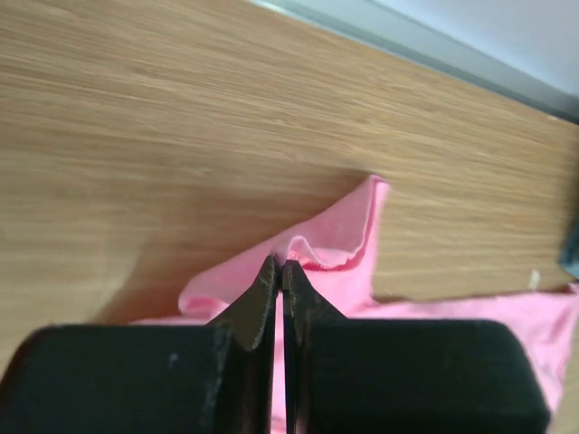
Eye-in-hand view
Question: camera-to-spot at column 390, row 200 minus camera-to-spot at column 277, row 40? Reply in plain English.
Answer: Close to 6.6 cm.

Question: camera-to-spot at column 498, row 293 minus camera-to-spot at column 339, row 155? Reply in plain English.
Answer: Close to 13.3 cm.

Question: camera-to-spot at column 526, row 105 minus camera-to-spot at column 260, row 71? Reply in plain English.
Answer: Close to 15.0 cm.

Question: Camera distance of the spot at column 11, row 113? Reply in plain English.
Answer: Approximately 17.0 cm.

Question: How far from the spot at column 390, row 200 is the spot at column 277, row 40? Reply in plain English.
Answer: roughly 15.1 cm

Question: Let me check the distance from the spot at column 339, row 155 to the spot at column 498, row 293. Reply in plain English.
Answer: That's roughly 27.2 cm.

